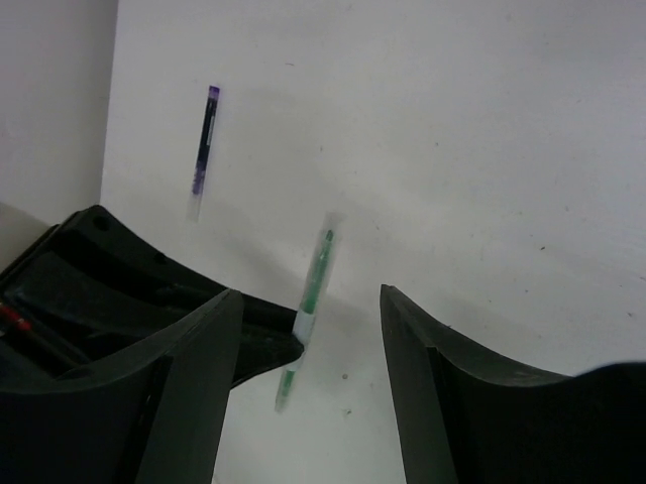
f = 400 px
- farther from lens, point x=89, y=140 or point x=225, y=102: point x=89, y=140
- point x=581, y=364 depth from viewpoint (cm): 19.3
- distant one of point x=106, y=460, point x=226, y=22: point x=226, y=22
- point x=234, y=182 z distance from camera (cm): 37.9
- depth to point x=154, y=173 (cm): 49.2
